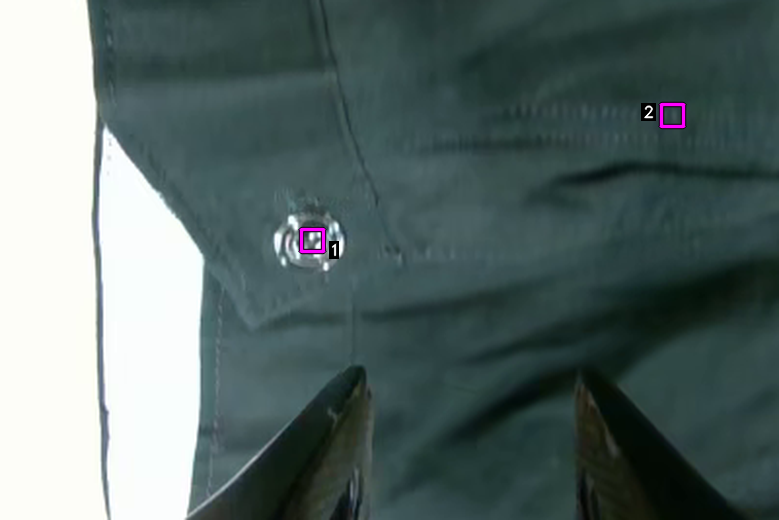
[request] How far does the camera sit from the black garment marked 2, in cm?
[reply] Roughly 18.3 centimeters
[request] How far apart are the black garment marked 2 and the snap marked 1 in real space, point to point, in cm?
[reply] Roughly 10.6 centimeters
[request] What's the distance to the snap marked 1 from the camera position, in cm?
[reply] Roughly 16.1 centimeters
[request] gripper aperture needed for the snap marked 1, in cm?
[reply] Roughly 1.8 centimeters
